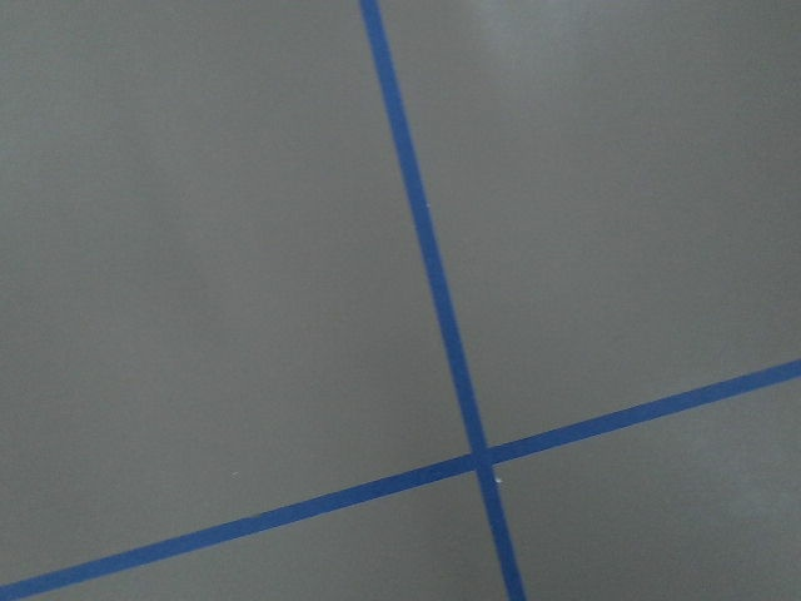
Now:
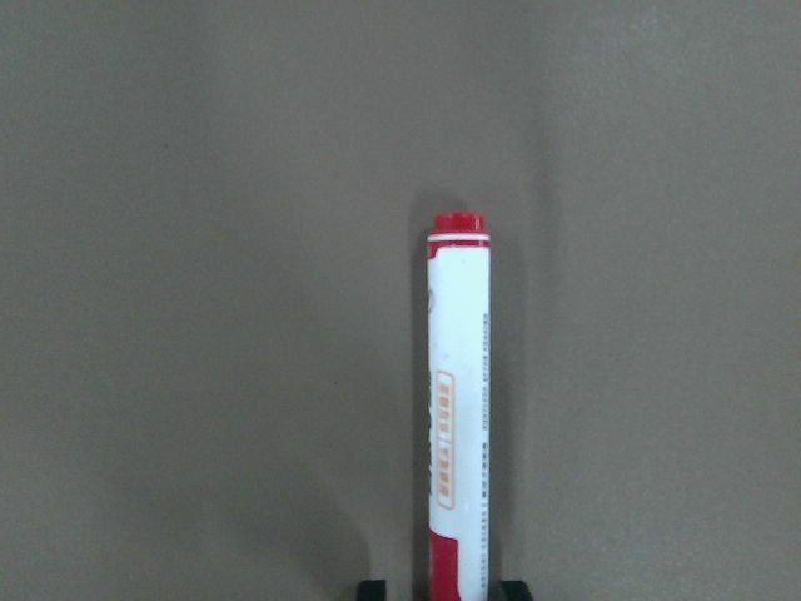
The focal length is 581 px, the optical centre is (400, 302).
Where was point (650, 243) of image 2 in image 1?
out of view
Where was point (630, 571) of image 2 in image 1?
out of view
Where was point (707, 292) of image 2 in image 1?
out of view
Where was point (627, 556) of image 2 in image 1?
out of view
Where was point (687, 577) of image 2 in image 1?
out of view
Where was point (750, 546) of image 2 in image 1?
out of view
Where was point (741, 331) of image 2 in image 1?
out of view
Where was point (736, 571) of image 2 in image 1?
out of view
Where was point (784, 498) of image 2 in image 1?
out of view
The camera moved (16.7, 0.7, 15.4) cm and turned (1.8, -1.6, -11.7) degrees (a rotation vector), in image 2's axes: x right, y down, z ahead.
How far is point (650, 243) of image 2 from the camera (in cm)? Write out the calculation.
In image 1: out of view, so can't triangulate
Estimated depth ≈ 15.3 cm
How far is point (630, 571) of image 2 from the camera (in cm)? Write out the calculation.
In image 1: out of view, so can't triangulate
Estimated depth ≈ 15.3 cm
